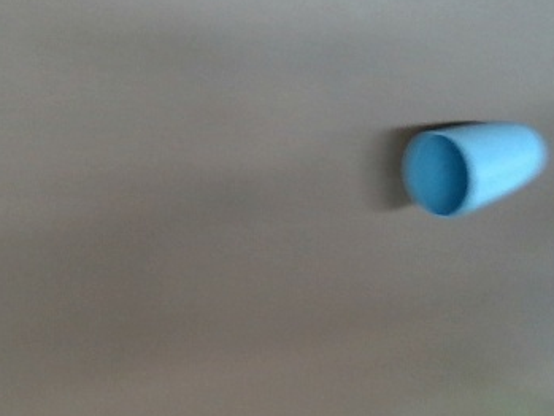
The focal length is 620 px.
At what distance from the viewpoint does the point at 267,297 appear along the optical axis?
1.813 ft

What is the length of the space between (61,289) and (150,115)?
15.0 cm

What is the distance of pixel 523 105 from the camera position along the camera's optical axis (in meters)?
0.627

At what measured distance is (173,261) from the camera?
498mm

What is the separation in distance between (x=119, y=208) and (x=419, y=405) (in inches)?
16.88

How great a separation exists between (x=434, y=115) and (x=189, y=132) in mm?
236

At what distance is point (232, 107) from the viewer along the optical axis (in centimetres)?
48.3

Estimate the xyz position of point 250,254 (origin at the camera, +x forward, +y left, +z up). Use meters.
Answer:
(0.531, 0.024, -0.041)

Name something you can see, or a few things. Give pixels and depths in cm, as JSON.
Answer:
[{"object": "cup", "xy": [472, 167], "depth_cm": 52.5}]

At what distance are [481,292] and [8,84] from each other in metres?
0.521

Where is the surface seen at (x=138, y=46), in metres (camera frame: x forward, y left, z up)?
(0.436, 0.098, 0.113)

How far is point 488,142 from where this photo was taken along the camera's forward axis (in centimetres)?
54.7

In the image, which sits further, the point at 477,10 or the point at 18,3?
the point at 477,10

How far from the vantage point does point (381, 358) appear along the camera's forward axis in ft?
2.111

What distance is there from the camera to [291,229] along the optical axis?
21.36 inches

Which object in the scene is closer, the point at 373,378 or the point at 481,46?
the point at 481,46

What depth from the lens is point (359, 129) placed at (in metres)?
0.545

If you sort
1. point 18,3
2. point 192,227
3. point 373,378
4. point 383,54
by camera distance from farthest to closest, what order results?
point 373,378 > point 383,54 > point 192,227 > point 18,3
